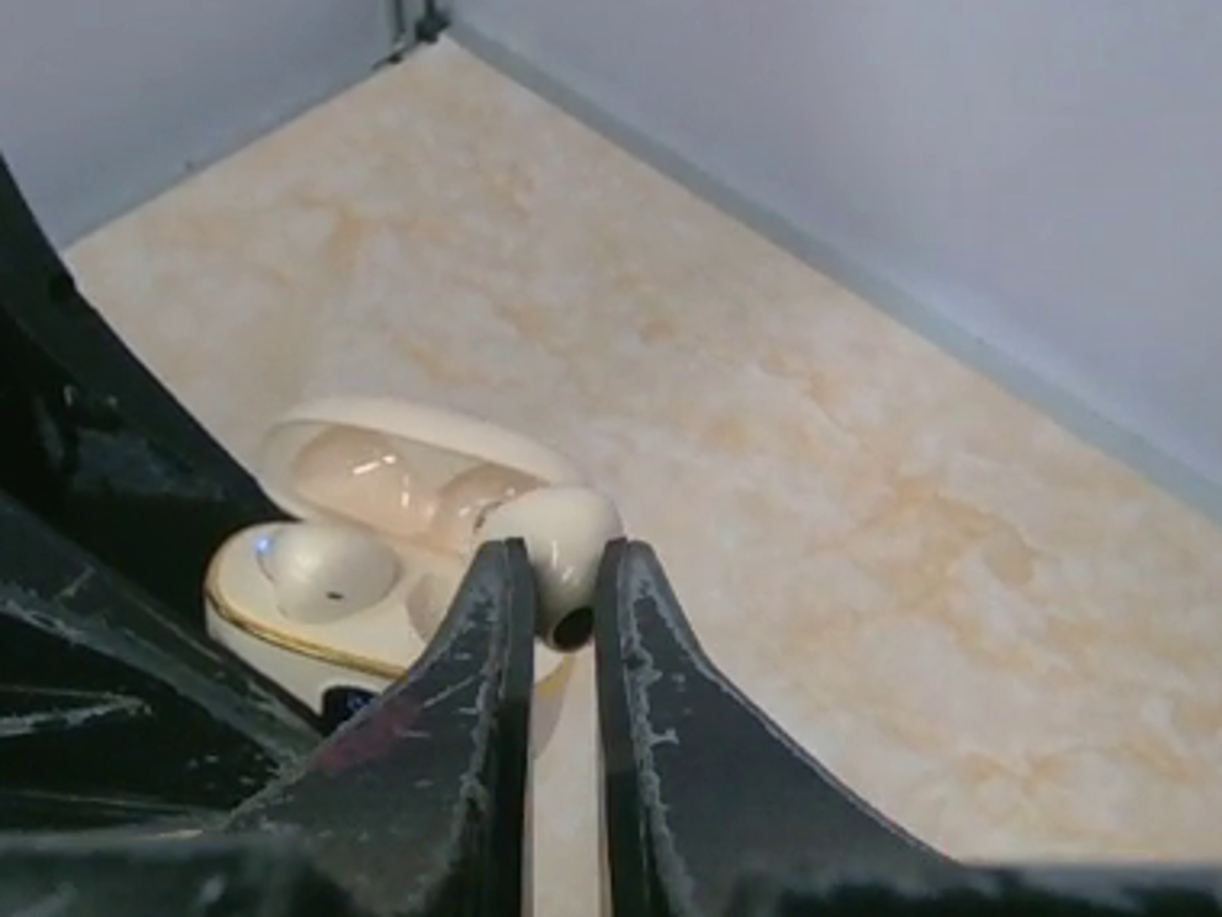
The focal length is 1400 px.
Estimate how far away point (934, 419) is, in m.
0.664
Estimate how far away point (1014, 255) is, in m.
0.670
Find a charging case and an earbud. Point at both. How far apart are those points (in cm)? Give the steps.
Charging case: pixel (390, 468), depth ≈ 20.0 cm
Earbud: pixel (326, 564), depth ≈ 19.3 cm
Gap across the image ≈ 1.5 cm
Depth gap = 20.0 − 19.3 = 0.7 cm
Straight-line distance = √(gap across the image² + depth gap²) = √(1.5² + 0.7²) = 1.7 cm
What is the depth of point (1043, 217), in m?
0.645
